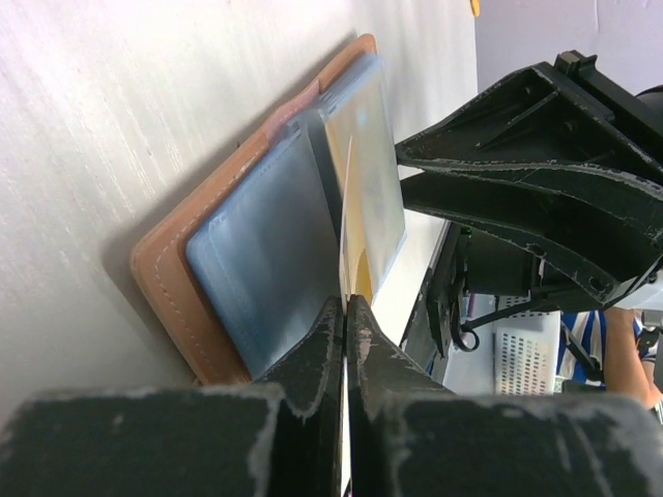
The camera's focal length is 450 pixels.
pixel (45, 28) depth value ... 81 mm
far object pixel (635, 45) vs pixel (42, 31) ... pixel (635, 45)
which farther pixel (23, 405) or pixel (193, 275) ... pixel (193, 275)
